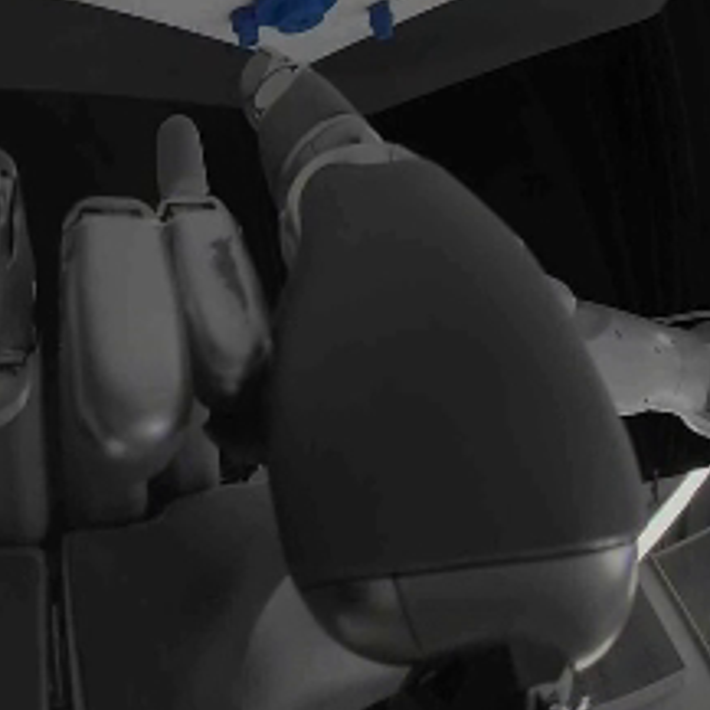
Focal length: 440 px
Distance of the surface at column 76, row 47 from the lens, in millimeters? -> Estimated at 226 mm.
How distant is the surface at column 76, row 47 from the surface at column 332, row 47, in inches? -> 9.7 in or so.
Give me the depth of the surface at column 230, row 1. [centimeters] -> Depth: 23.8 cm.
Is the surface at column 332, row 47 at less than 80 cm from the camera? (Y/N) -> Y.
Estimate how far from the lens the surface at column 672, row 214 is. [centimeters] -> I'd estimate 135.1 cm.
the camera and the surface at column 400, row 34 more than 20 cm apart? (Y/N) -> Y.
